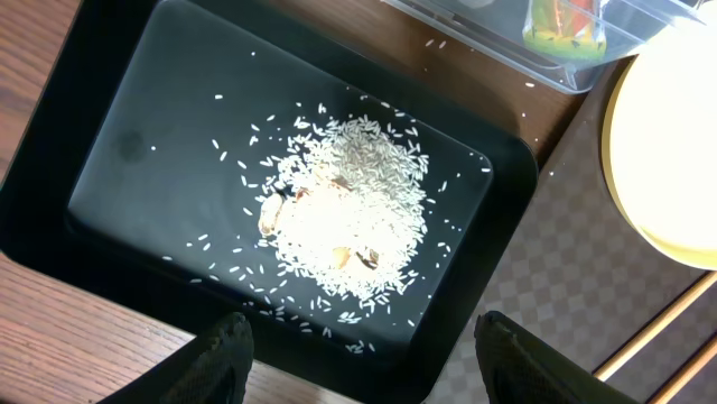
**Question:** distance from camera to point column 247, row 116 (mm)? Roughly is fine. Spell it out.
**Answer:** Two hundred thirty-six millimetres

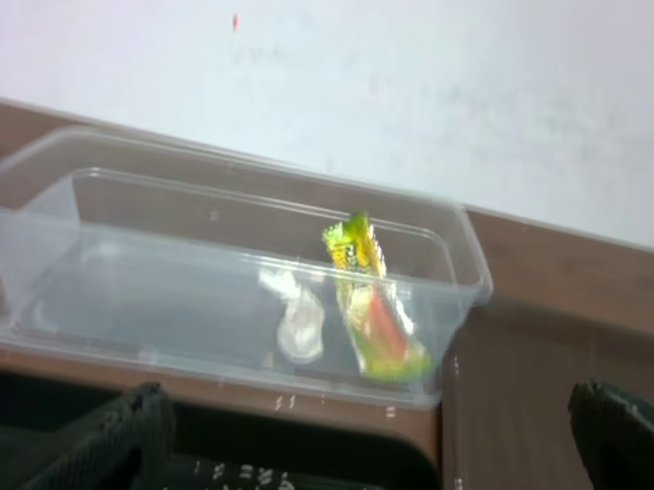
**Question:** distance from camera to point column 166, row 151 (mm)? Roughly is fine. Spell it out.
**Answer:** Three hundred seventy-three millimetres

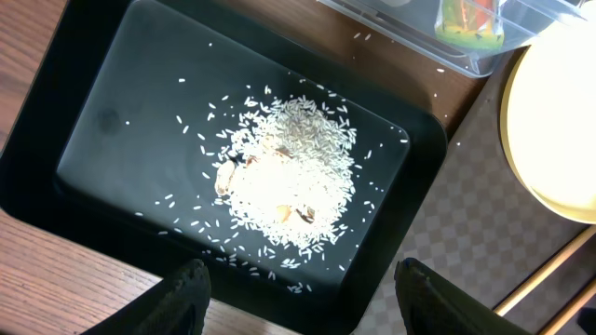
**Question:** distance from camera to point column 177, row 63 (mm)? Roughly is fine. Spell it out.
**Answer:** Two hundred thirty-two millimetres

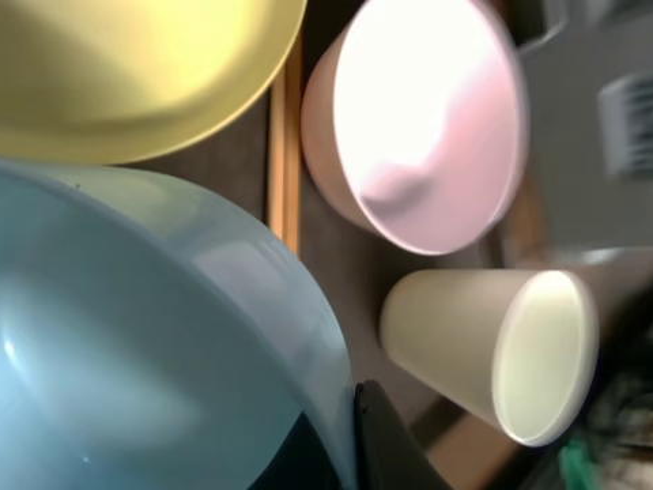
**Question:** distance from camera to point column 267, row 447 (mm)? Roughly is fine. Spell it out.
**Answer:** One hundred twenty-eight millimetres

